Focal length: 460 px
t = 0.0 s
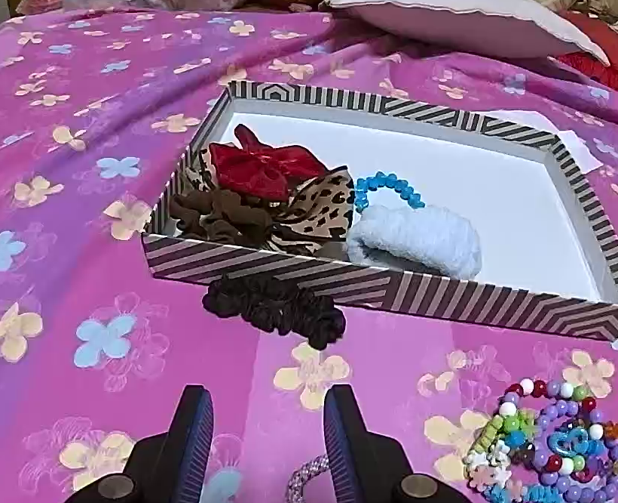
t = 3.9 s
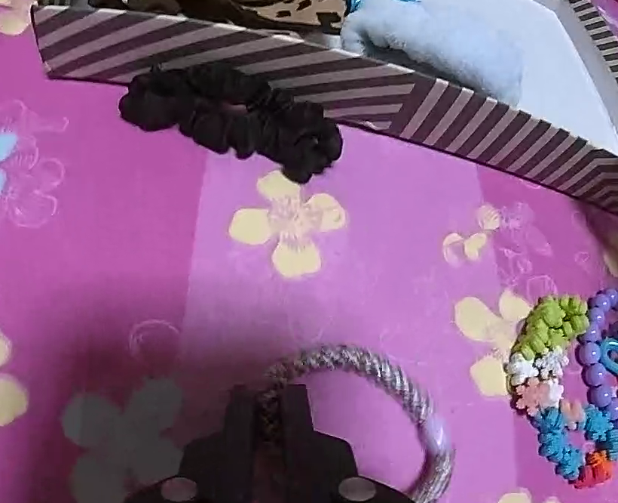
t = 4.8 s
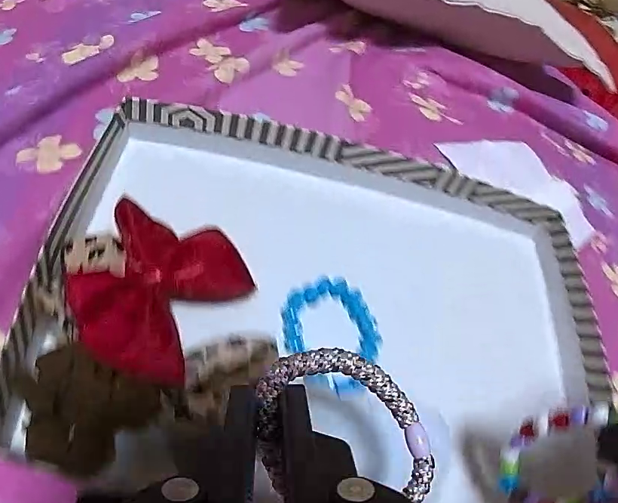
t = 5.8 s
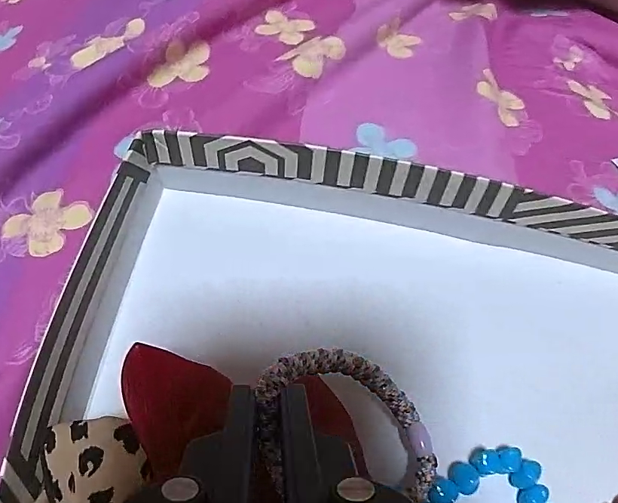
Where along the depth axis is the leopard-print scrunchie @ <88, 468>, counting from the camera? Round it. ~0.11 meters
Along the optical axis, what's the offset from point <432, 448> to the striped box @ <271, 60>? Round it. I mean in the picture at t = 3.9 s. ~0.02 meters
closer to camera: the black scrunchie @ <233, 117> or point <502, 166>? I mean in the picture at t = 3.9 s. The black scrunchie @ <233, 117>
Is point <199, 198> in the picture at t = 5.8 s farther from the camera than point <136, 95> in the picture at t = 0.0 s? No
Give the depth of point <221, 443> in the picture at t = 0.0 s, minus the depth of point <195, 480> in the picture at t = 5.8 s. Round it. 0.14 meters
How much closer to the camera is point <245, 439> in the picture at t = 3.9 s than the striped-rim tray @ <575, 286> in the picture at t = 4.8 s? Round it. 0.20 meters
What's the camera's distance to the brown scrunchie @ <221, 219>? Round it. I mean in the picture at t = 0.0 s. ~0.28 meters
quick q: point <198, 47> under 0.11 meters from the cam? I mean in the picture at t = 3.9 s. No
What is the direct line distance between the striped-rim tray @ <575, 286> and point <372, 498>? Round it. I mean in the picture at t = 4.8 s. ~0.28 meters
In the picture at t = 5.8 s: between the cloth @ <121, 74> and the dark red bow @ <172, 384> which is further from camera The cloth
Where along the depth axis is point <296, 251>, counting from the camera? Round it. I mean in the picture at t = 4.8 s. ~0.28 meters
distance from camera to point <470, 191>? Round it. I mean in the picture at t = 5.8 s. ~0.17 meters
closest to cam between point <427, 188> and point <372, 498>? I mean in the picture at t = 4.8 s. Point <372, 498>
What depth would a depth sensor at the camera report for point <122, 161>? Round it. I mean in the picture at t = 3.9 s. ~0.15 meters
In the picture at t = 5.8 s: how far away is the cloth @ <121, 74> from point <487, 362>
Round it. ~0.22 meters
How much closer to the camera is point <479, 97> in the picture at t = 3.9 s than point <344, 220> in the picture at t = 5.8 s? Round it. 0.03 meters
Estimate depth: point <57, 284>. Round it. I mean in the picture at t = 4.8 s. ~0.20 meters
